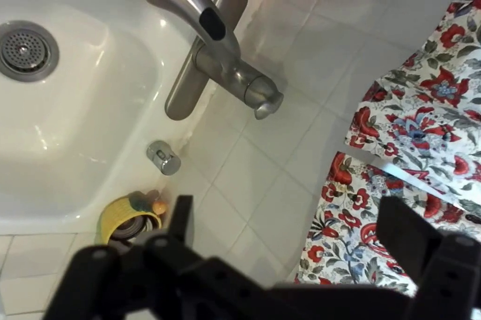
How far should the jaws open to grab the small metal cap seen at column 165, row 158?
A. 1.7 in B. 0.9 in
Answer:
A.
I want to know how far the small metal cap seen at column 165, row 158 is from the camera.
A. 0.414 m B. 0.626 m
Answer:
B.
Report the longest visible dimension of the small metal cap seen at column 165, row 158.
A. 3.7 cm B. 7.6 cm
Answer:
B.
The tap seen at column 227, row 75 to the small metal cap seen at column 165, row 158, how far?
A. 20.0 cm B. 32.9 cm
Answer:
A.
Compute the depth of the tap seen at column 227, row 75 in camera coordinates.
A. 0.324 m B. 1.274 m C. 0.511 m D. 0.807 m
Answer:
C.
